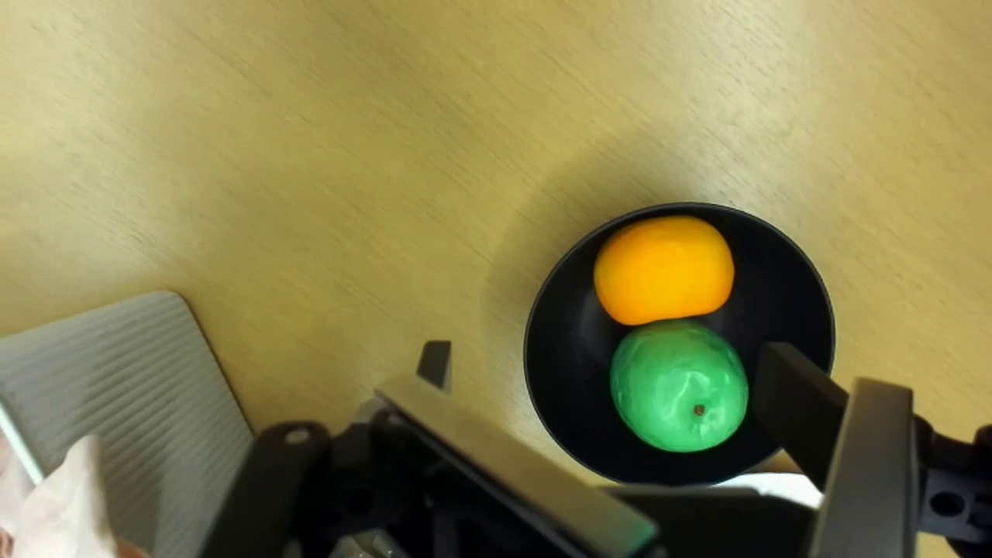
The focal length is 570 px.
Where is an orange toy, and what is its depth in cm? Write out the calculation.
Position in the image: (663, 268)
Edge pixels: (594, 280), (731, 257)
Apparent size = sqrt((731 - 594)^2 + (280 - 257)^2) = 139 px
Real size: about 7.7 cm
Depth = focal length * real size / apparent size = 570 * 7.7 / 139 = 31.6 cm
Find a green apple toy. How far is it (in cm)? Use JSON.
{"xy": [677, 387], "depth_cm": 31.7}
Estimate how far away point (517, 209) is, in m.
0.371
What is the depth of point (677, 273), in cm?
30.7
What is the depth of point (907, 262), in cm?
36.3
